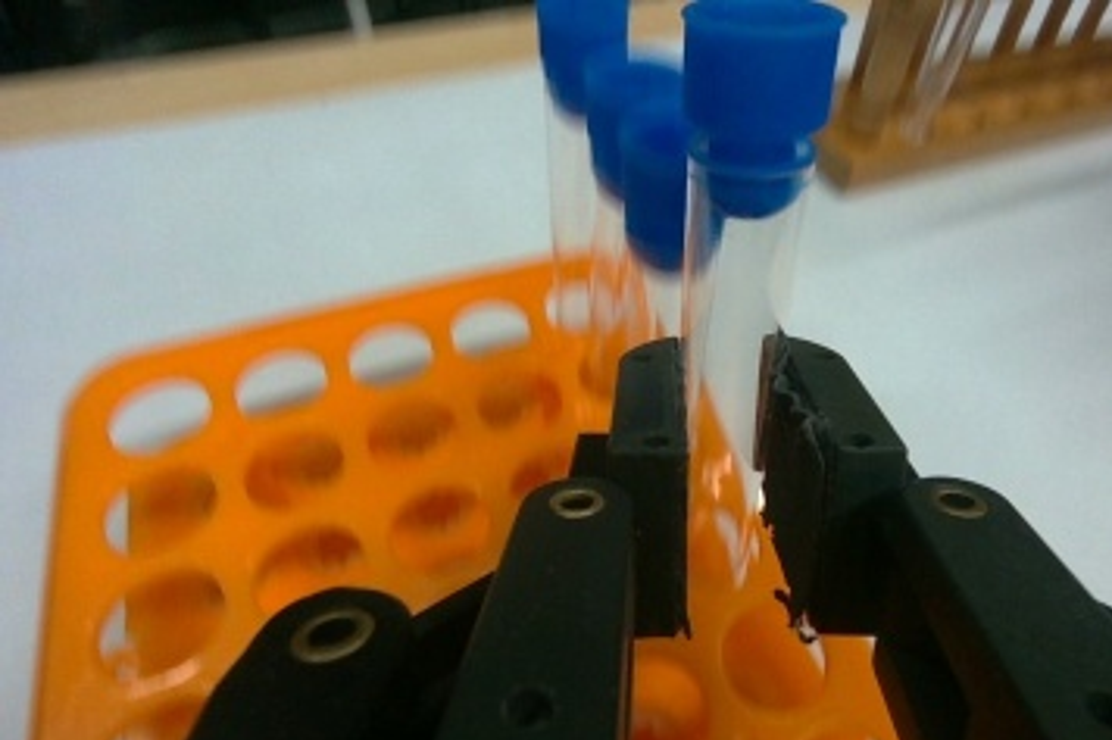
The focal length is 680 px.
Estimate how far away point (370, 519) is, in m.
0.125
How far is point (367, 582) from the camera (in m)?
0.117
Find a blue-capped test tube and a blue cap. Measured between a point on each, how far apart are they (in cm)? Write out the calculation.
Blue-capped test tube: at (760, 45), depth ≈ 6.0 cm
Blue cap: at (654, 129), depth ≈ 7.8 cm
Difference in the image plane ≈ 1.0 cm
Depth difference = 7.8 - 6.0 = 1.8 cm
Straight-line distance = √(difference in the image plane² + depth difference²) = √(1.0² + 1.8²) = 2.1 cm
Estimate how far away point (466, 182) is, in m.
0.270
